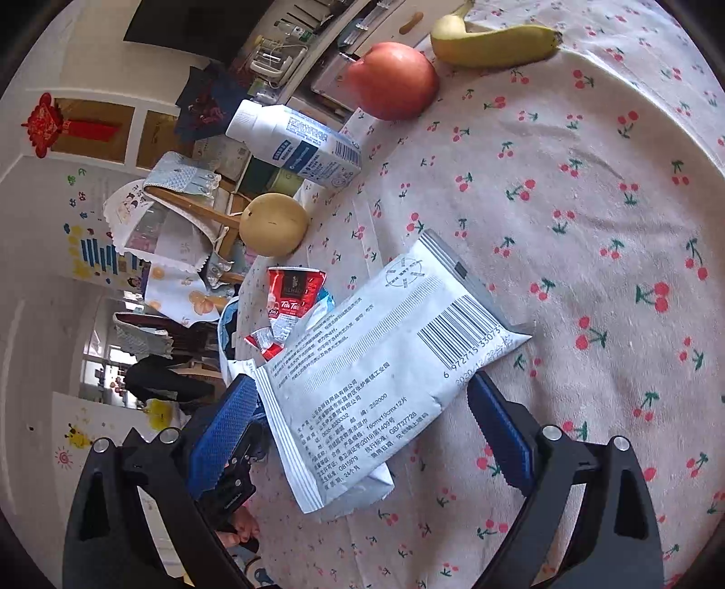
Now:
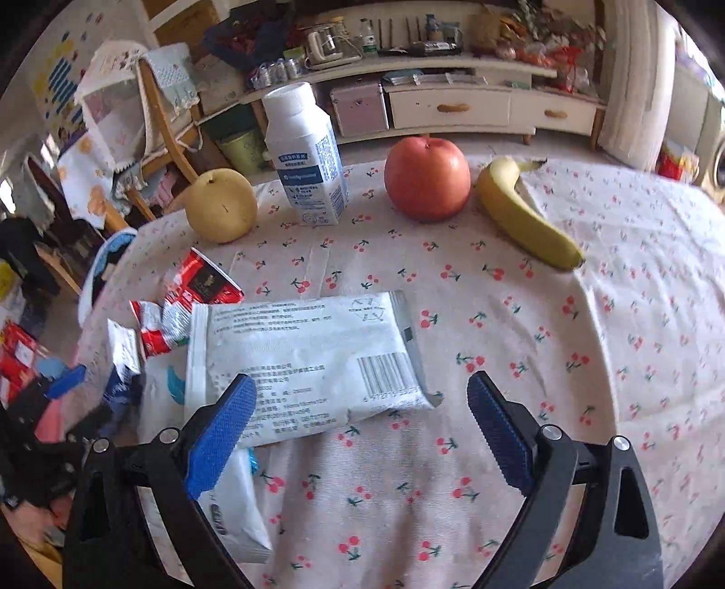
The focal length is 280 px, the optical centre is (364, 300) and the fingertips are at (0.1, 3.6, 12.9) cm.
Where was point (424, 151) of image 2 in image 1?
[364, 67]
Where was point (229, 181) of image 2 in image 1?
[263, 203]
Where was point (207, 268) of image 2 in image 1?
[287, 274]
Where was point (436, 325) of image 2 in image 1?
[473, 182]
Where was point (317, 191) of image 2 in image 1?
[322, 157]
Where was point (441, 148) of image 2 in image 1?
[375, 52]
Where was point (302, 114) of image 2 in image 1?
[258, 118]
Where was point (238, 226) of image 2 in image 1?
[293, 227]
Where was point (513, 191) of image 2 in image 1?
[465, 33]
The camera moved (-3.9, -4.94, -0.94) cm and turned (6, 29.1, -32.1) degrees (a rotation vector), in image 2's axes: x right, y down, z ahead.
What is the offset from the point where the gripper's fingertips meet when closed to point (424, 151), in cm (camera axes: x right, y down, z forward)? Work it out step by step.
In image 1: (364, 67)
Lens distortion: too large to triangulate
Estimated depth ~ 19.9 cm
Right of the camera ~ 4.8 cm
Down from the camera ~ -12.0 cm
From the fingertips = (right, down, depth) - fingertips = (4.8, -12.0, 19.9) - (0.1, 3.6, 12.9) = (4.7, -15.6, 7.0) cm
Between the fingers? no
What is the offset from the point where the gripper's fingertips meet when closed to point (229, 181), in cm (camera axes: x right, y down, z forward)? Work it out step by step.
In image 1: (263, 203)
Lens distortion: too large to triangulate
Estimated depth ~ 24.4 cm
Right of the camera ~ -13.8 cm
Down from the camera ~ -12.2 cm
From the fingertips = (right, down, depth) - fingertips = (-13.8, -12.2, 24.4) - (0.1, 3.6, 12.9) = (-13.9, -15.8, 11.5) cm
Between the fingers? no
